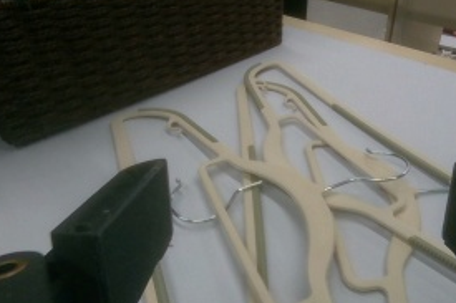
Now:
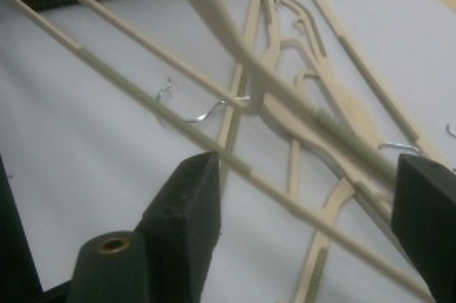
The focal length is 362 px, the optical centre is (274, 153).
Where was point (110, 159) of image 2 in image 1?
hidden
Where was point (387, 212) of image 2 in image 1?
[453, 259]
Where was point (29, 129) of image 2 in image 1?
hidden
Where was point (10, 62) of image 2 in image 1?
[0, 200]
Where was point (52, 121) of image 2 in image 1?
hidden
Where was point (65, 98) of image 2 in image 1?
hidden
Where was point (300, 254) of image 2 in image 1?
out of view
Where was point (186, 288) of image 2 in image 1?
on the gripper
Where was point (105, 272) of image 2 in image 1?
on the gripper
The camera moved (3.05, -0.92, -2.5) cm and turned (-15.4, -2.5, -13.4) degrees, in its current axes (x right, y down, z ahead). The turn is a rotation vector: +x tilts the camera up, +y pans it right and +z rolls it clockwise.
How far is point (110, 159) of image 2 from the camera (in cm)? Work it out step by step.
Match in image 1: hidden, so can't triangulate
Depth by eye ≈ 25.9 cm
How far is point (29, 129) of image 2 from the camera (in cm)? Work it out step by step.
Match in image 1: hidden, so can't triangulate
Depth by eye ≈ 26.7 cm
